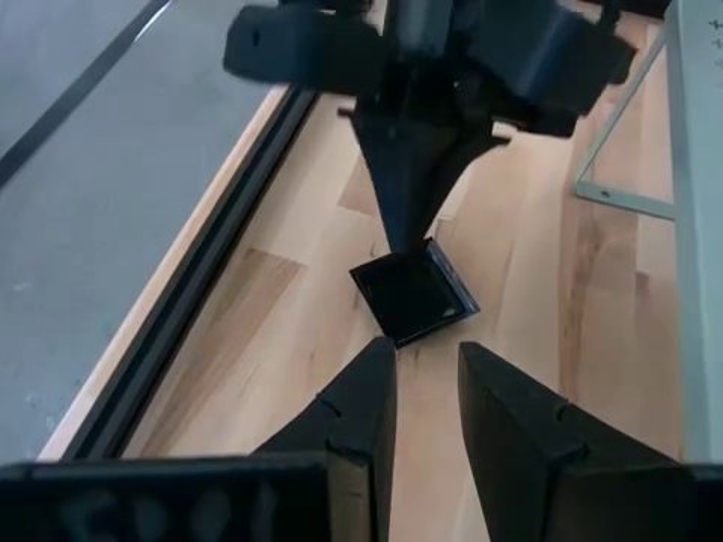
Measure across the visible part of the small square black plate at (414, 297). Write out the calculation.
True size ≈ 6.0 cm
Edges: (372, 310), (455, 271)
Size in the image = √((455 − 372)² + (310 − 271)²) = 92 px
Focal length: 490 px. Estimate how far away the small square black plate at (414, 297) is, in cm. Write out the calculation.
Distance = focal length × true size ÷ size in the image = 490 × 6.0 ÷ 92 = 32.0 cm
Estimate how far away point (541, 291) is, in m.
0.331
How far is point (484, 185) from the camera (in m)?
0.373
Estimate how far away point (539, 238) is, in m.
0.352
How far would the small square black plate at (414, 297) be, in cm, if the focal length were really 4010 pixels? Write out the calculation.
Distance = focal length × true size ÷ size in the image = 4010 × 6.0 ÷ 92 = 261.5 cm
